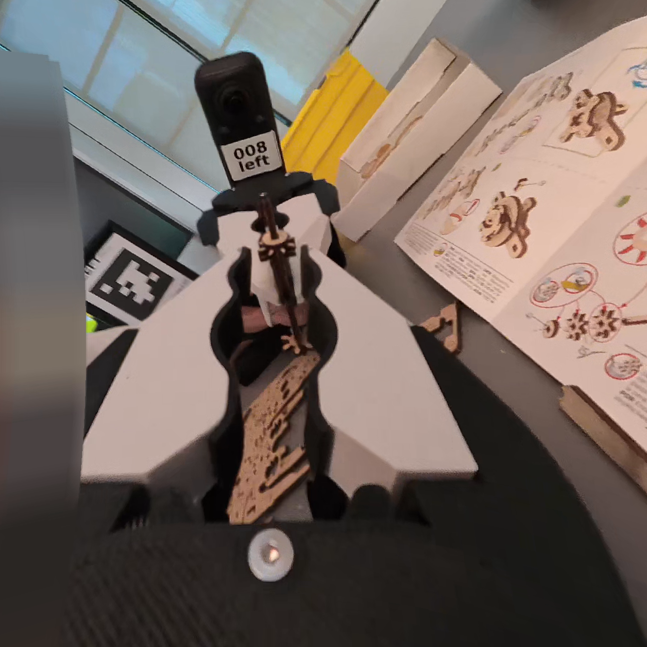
Along the camera's viewing axis, the white box located at (417, 139) is 31.3 cm out.
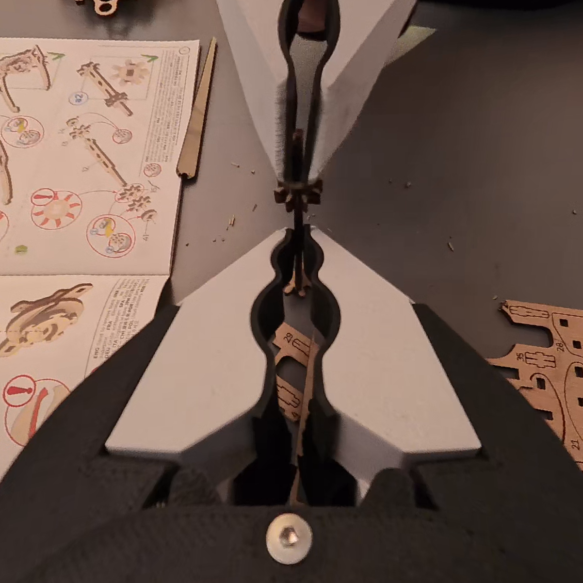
Along the camera's viewing axis, the instruction sheet located at (27, 153) is 19.5 cm out.
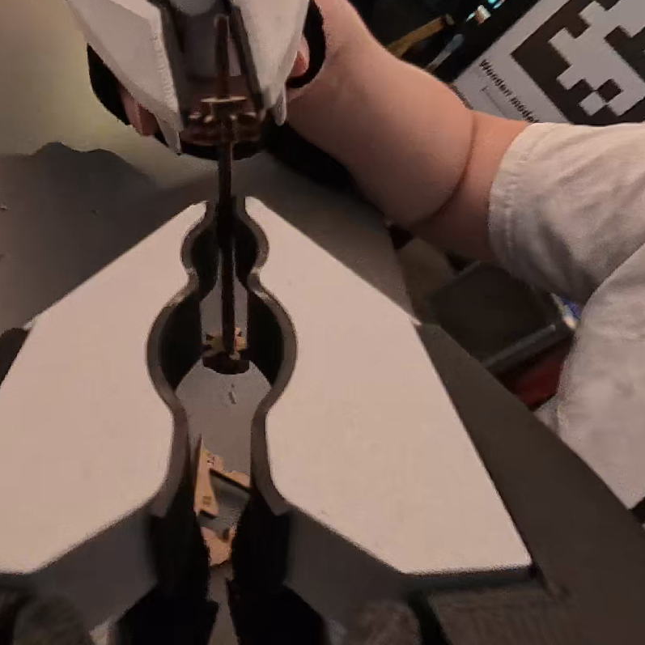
Along the camera's viewing axis, the spot at pixel (307, 31) is 20.1 cm out.
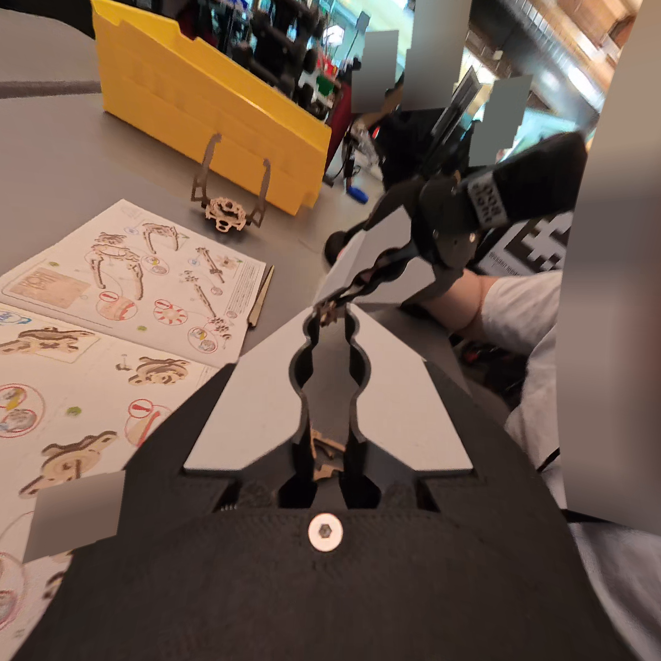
Along the camera's viewing axis, the wooden stick located at (260, 298) is 27.6 cm out.
